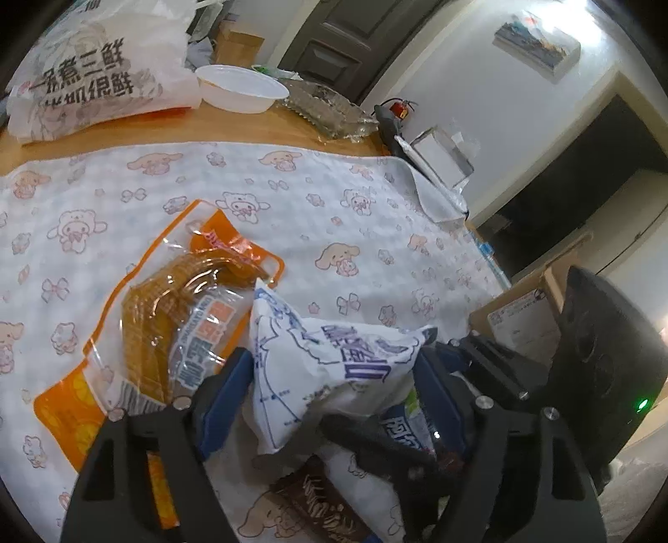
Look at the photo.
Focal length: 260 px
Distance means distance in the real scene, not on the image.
Measured point to point, the point at 354,214 and the point at 228,348 are 19 cm apart.
Seen from the camera, the point at 509,132 lies at a depth of 115 cm.
Along the viewing axis, the point at 228,348 lies beyond the point at 494,403 by 5 cm.
The range from the camera to the point at 271,166 is 23 cm.
The direct distance between the point at 129,279 and the point at 494,403 works out to 17 cm.
The distance from the camera to the point at 195,361 is 11 cm.
